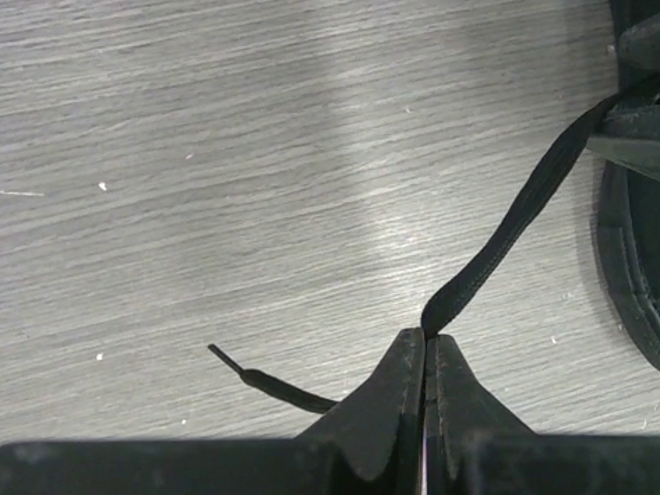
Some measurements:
[INFO] point column 590, row 169 distance from viewpoint: 26.3 centimetres
[INFO] point column 362, row 170 distance from viewpoint: 26.3 centimetres
[INFO] point column 419, row 234 distance from viewpoint: 26.8 centimetres
[INFO] point column 63, row 53 distance from viewpoint: 25.5 centimetres
[INFO] point column 28, row 126 distance from viewpoint: 25.9 centimetres
[INFO] point column 155, row 208 distance from viewpoint: 26.5 centimetres
